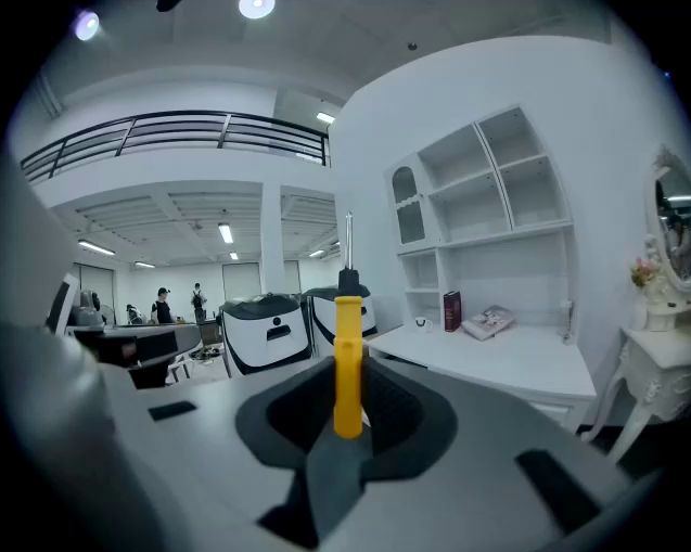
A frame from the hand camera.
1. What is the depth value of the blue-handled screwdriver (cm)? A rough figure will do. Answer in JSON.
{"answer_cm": null}
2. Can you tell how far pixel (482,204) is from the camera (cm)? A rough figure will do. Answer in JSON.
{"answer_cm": 79}
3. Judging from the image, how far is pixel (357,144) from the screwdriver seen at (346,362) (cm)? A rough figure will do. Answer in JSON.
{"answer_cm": 235}
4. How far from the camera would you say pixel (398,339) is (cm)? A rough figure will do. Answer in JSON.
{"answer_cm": 89}
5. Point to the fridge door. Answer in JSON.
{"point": null}
